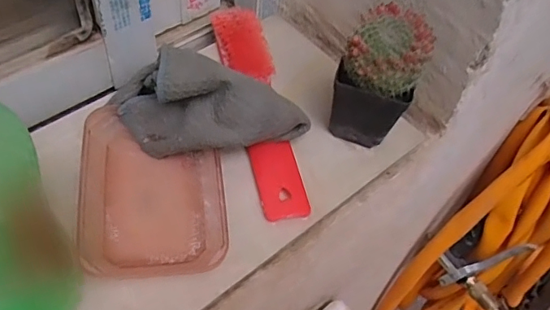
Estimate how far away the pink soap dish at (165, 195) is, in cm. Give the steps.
Edges: (113, 105), (113, 277)
Physical span across the view ~ 11.3 cm
Apparent span = 277 - 105 = 172 px
Focal length ~ 510 px
Distance from the camera = focal length * physical span / apparent span = 510 * 11.3 / 172 = 33.5 cm
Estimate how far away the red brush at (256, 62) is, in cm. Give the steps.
Edges: (233, 8), (290, 218)
Physical span across the view ~ 16.6 cm
Apparent span = sqrt((290 - 233)**2 + (218 - 8)**2) = 218 px
Distance from the camera = focal length * physical span / apparent span = 510 * 16.6 / 218 = 38.8 cm
